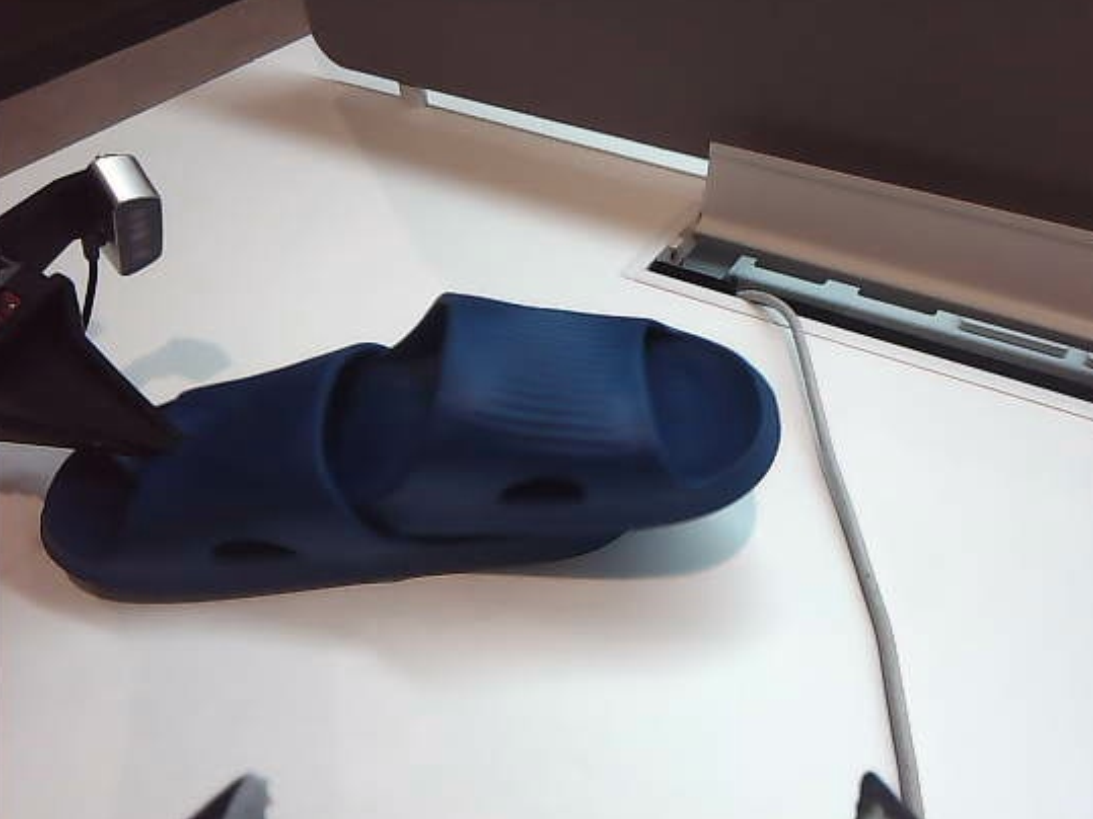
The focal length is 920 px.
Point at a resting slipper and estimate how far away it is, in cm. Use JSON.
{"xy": [518, 434], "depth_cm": 38.1}
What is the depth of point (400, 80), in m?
0.809
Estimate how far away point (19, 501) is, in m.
0.482
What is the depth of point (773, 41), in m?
0.622
